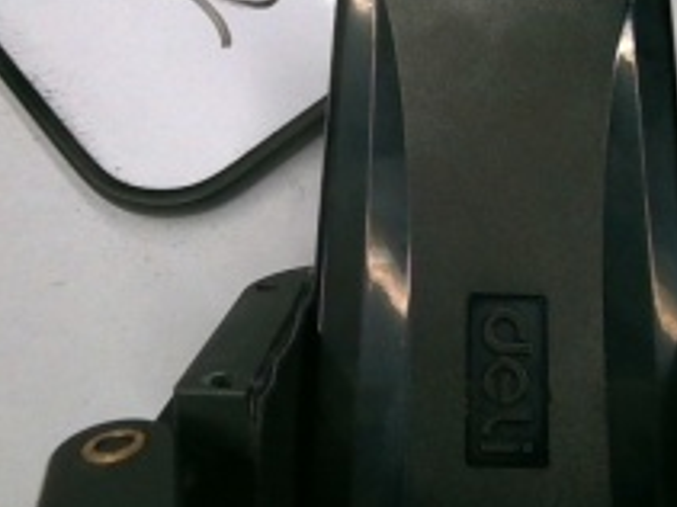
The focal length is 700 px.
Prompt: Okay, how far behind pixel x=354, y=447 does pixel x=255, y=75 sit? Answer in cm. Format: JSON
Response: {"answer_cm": 6.0}

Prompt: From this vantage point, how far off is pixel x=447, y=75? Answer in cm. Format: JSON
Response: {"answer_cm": 8.3}

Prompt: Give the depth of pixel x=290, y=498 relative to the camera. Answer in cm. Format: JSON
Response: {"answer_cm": 7.3}

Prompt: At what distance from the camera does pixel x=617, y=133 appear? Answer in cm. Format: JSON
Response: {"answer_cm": 7.8}

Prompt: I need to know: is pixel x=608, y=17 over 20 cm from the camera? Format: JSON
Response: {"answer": false}

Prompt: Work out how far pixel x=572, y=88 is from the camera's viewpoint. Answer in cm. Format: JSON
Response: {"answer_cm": 8.1}

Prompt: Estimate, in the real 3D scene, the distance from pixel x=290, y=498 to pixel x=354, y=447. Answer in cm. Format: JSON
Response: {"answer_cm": 0.9}

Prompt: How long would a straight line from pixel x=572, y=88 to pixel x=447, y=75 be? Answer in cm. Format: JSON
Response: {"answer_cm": 1.5}

